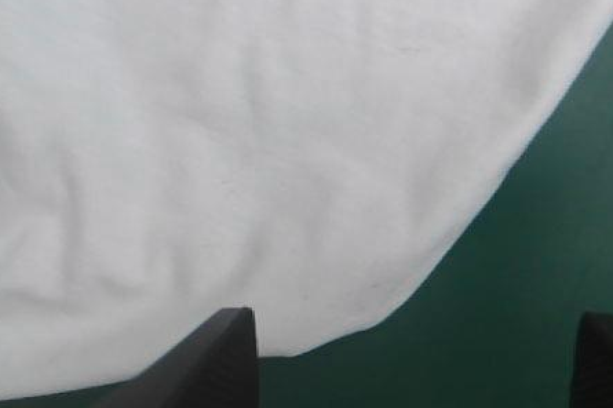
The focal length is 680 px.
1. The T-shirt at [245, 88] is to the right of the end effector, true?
No
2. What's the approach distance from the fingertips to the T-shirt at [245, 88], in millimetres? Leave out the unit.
88
